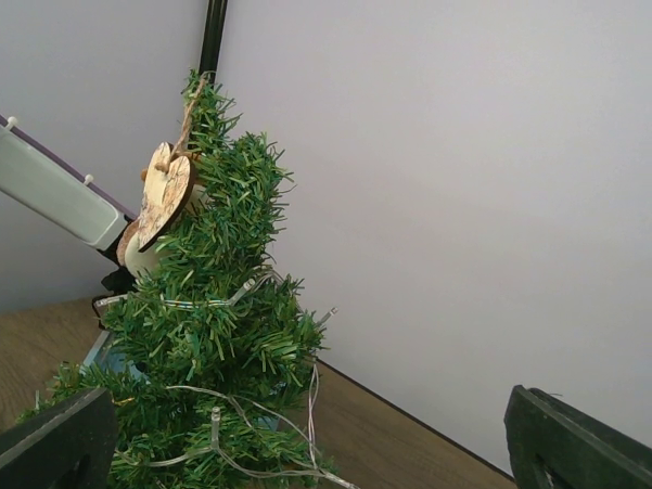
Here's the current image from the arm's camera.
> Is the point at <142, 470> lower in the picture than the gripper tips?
Yes.
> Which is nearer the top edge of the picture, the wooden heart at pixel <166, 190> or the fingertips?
The wooden heart at pixel <166, 190> is closer to the top edge than the fingertips.
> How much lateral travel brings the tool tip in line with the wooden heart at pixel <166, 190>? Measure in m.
My estimate is 0.097 metres left.
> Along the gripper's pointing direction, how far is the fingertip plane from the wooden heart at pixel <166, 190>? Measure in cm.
20.7 centimetres forward.
